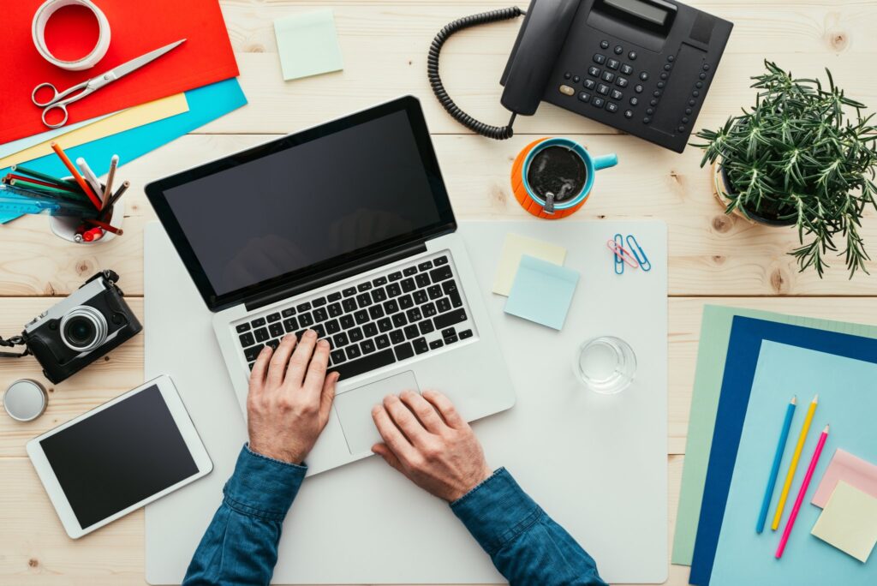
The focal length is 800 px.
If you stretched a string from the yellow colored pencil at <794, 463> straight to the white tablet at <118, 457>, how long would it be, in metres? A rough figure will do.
Close to 0.84 m.

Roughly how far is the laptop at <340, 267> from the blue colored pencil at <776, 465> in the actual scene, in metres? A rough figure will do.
I'd say 0.60 m.

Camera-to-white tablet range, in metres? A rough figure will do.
0.99 m.

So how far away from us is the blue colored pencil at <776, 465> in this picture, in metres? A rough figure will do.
I'd say 1.00 m.

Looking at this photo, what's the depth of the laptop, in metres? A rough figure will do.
Around 0.96 m.

